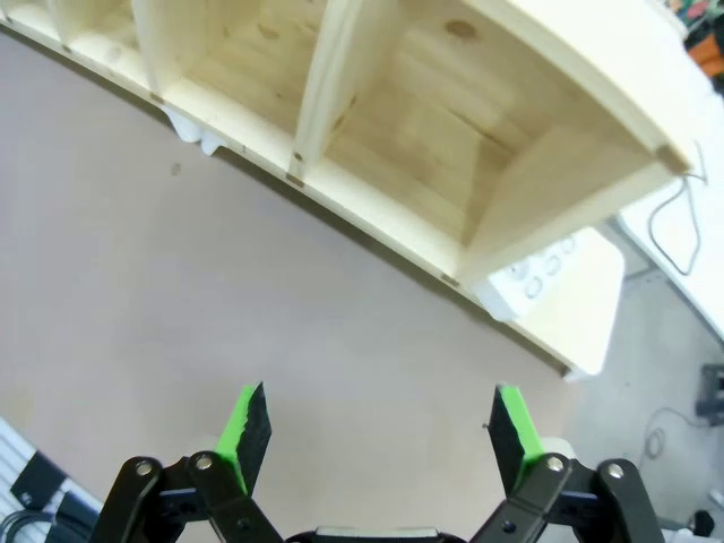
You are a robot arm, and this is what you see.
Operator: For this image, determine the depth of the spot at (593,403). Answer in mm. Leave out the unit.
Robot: 1539
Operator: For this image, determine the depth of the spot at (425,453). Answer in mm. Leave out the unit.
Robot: 426
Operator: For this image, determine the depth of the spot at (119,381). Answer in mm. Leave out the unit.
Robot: 359
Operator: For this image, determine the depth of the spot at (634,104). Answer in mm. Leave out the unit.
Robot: 155
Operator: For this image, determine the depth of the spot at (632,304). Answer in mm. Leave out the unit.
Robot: 1757
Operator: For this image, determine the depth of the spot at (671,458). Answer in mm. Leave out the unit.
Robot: 1597
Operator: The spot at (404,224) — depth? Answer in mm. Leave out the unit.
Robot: 407
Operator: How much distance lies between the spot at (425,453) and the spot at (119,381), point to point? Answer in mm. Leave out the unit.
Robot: 339
